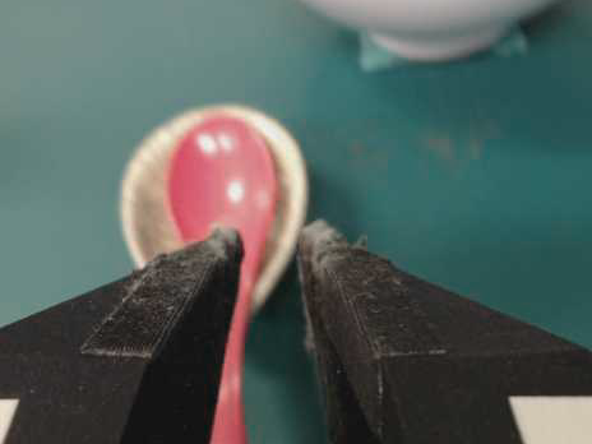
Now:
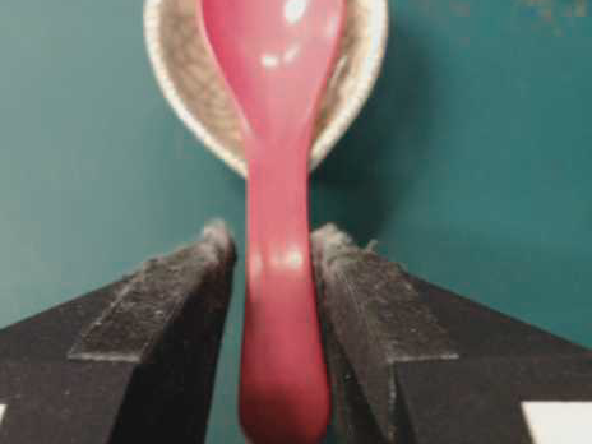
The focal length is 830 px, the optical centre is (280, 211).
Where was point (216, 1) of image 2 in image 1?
[174, 188]
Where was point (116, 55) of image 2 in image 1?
[105, 235]
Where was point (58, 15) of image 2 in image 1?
[58, 209]
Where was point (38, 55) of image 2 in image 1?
[44, 243]
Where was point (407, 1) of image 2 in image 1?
[335, 162]
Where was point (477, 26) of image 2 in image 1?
[392, 175]
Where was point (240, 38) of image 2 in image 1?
[194, 215]
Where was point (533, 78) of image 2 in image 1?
[440, 213]
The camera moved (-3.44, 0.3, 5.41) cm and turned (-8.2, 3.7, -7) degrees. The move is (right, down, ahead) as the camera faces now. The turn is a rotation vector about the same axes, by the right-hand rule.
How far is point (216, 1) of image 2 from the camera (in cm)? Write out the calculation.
In image 1: (174, 188)
Lens distortion: small
Corrected for the turn = (174, 188) rotated by (8.2, -3.7, 7) degrees = (128, 51)
Disparity in x = 128 − 216 = -88 px
Pixels from centre = 128 − 280 = -152 px
Depth = (focal length × move right − pixels from centre × move ahead) ÷ disparity = (830 × (-3.44) − (-152) × 5.41) ÷ (-88) = (-2855.2 − (-822.32)) ÷ (-88) = -2032.88 ÷ (-88) = 23.1 cm
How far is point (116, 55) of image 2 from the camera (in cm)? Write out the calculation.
In image 1: (105, 235)
Lens distortion: small
Corrected for the turn = (105, 235) rotated by (8.2, -3.7, 7) degrees = (52, 90)
Disparity in x = 52 − 116 = -64 px
Pixels from centre = 52 − 280 = -228 px
Depth = (focal length × move right − pixels from centre × move ahead) ÷ disparity = (830 × (-3.44) − (-228) × 5.41) ÷ (-64) = (-2855.2 − (-1233.48)) ÷ (-64) = -1621.72 ÷ (-64) = 25.3 cm
